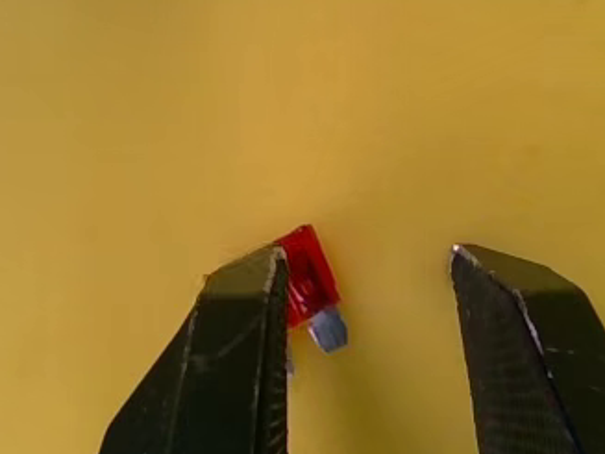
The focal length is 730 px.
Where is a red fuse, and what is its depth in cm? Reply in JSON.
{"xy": [313, 297], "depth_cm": 10.5}
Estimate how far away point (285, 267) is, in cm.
10.2
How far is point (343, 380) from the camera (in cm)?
10.3
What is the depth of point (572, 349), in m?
0.07
